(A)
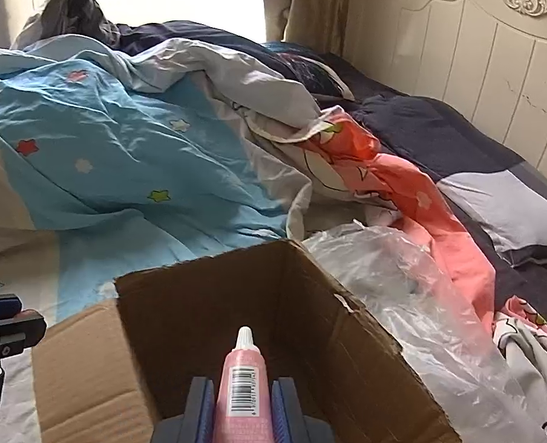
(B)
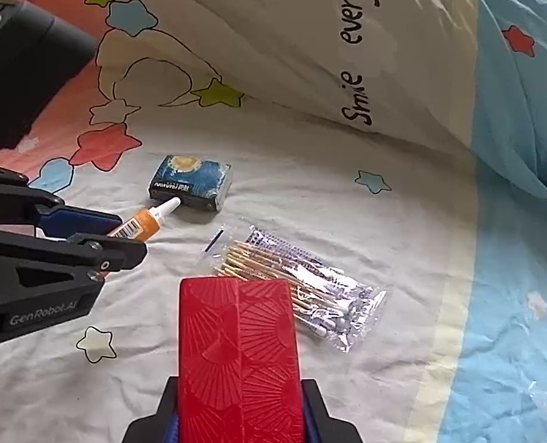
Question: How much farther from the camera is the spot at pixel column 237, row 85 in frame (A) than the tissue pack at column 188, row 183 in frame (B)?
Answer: 26.5 cm

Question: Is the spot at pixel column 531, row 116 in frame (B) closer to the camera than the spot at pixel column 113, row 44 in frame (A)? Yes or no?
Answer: yes

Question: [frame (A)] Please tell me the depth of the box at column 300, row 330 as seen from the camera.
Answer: approx. 35.5 cm

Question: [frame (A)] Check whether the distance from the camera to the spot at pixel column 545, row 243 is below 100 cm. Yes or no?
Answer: yes

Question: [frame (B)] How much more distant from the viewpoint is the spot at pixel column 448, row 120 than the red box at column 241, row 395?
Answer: approx. 24.3 cm

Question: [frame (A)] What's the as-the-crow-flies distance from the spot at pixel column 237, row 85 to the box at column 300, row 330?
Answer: approx. 40.4 cm

